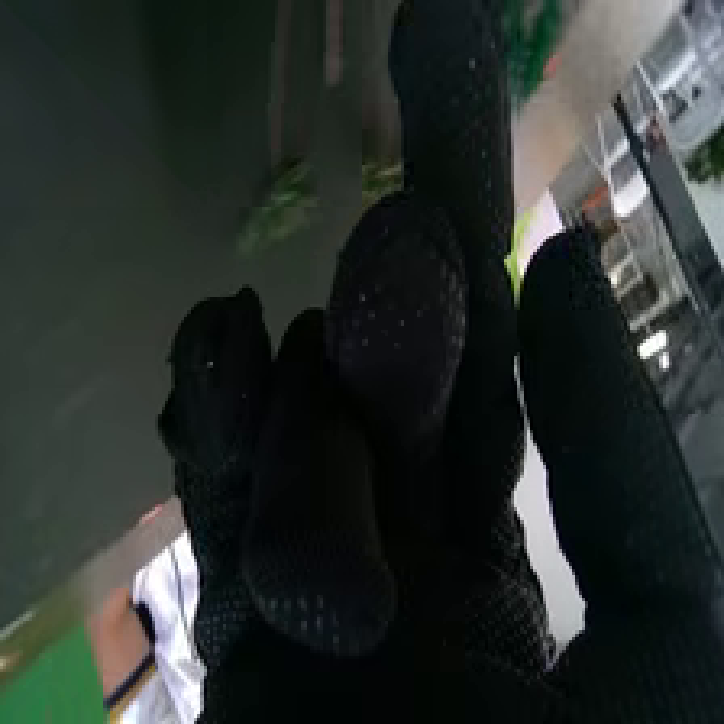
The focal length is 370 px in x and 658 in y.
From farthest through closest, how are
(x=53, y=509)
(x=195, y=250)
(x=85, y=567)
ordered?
(x=85, y=567) > (x=53, y=509) > (x=195, y=250)

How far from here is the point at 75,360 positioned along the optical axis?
0.139 metres

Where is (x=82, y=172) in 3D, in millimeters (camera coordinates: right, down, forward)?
(-77, -28, 98)

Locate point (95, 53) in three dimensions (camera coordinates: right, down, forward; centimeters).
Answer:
(-6.2, -4.0, 8.3)

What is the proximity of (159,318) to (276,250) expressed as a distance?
0.052 m

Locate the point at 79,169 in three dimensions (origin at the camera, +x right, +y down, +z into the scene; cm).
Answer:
(-7.6, -2.8, 9.7)

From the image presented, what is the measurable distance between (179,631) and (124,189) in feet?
2.316

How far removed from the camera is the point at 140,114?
9.7 centimetres

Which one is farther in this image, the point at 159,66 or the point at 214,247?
the point at 214,247

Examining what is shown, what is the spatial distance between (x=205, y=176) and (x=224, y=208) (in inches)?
0.57

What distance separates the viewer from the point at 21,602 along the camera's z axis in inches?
9.94

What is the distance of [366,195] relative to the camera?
190 mm

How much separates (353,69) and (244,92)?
41 millimetres

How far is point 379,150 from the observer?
17.3cm

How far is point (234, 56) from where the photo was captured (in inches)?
4.05

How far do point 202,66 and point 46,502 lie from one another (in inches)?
7.01

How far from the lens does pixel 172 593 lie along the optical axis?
67.9 centimetres

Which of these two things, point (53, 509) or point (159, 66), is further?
point (53, 509)

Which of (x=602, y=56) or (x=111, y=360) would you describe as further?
(x=602, y=56)

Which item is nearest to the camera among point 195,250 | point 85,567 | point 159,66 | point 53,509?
point 159,66

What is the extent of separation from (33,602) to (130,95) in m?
0.287

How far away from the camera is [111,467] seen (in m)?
0.208

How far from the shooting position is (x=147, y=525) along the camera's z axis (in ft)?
1.021
